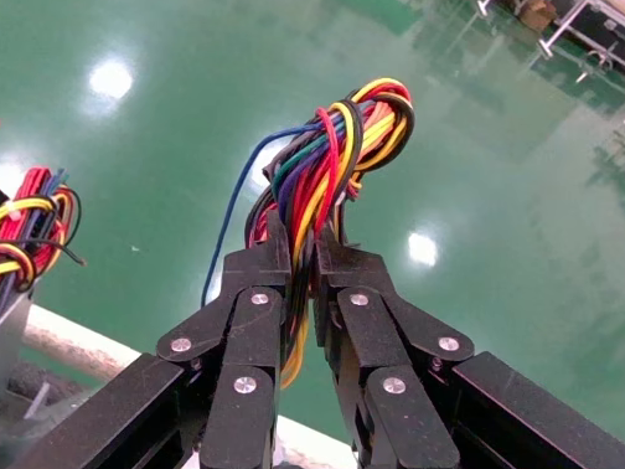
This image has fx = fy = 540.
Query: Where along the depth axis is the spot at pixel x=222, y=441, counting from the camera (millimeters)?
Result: 78 mm
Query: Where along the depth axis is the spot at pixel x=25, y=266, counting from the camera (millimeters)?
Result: 229 mm
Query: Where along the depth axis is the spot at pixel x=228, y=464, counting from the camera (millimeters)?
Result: 74 mm
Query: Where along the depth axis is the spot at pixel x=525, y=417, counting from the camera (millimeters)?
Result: 88 mm
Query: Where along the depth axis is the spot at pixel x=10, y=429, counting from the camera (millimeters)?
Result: 317 mm
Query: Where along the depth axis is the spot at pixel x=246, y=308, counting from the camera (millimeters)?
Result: 111 mm
